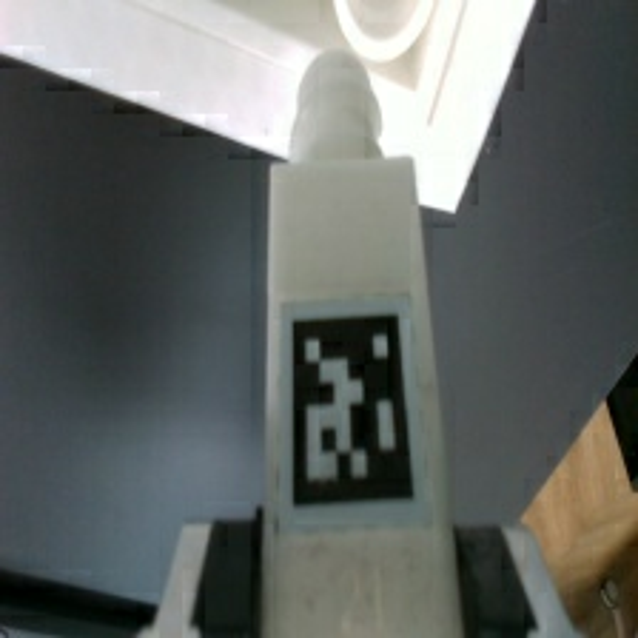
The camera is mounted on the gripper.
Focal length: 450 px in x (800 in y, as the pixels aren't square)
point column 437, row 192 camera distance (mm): 171
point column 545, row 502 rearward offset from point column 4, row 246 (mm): 1565
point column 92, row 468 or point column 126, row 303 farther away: point column 92, row 468
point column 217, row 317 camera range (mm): 239
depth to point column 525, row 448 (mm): 298
